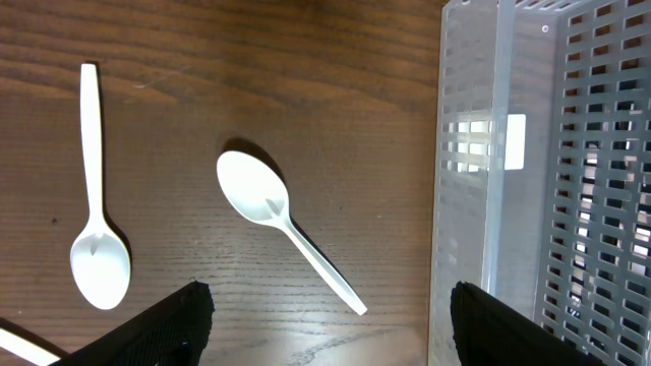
- If I'm looking through this camera, how far away is the spot at pixel x=290, y=227? Roughly is fine.
- Roughly 10 in
- Measure the spot at pixel x=9, y=192 to the spot at pixel x=521, y=262, straight line. Roughly is fine.
- Roughly 16 in
- From where this photo was taken, how far away is the spot at pixel x=521, y=262? Roughly is fine.
- Roughly 12 in
- Ranking the spot at pixel x=9, y=192 and the spot at pixel x=559, y=303 by distance from the camera, which comes out farther?
- The spot at pixel x=559, y=303
